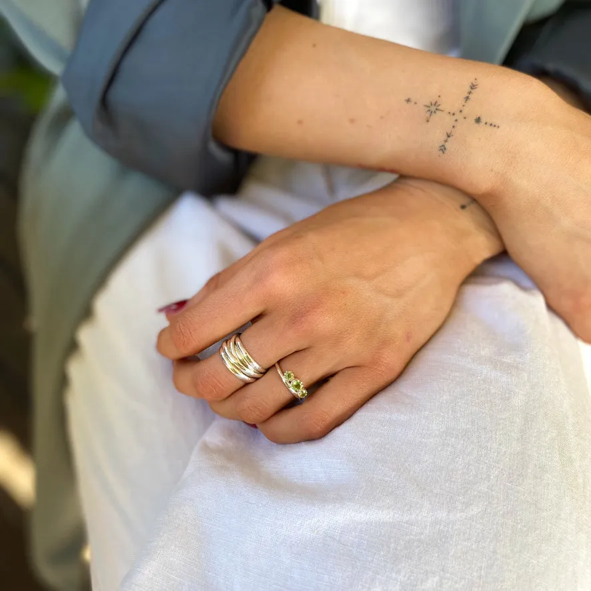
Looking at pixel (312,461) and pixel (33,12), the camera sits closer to pixel (312,461).
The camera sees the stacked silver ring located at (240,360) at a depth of 31.8 centimetres.
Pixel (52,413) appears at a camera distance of 42.8 centimetres.
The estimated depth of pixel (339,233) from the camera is 33.5 centimetres.
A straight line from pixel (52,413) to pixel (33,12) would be 20.2 centimetres long.
